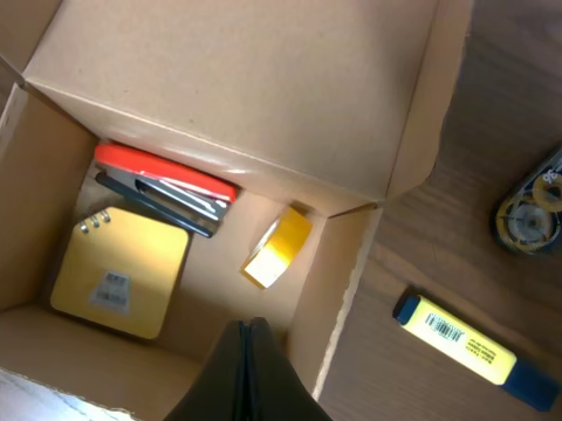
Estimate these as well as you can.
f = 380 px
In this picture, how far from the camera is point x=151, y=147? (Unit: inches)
9.6 inches
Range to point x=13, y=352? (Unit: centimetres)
18.1 centimetres
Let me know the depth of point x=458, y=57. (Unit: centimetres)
16.9 centimetres
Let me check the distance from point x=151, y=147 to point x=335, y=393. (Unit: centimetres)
21.6 centimetres
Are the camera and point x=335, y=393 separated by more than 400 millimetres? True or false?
false
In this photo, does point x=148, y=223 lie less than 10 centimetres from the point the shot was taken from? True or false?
false
